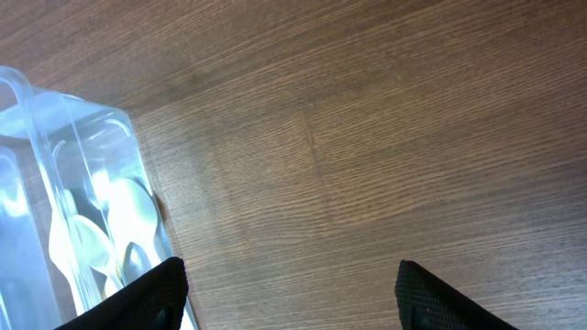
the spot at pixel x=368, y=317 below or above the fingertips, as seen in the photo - below
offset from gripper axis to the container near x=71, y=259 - left 20.7 centimetres, then down 12.7 centimetres
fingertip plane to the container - 14.2 centimetres
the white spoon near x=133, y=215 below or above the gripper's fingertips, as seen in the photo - above
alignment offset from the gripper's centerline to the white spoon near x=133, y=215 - left 14.5 centimetres, then down 8.4 centimetres
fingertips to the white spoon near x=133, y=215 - 22.7 centimetres
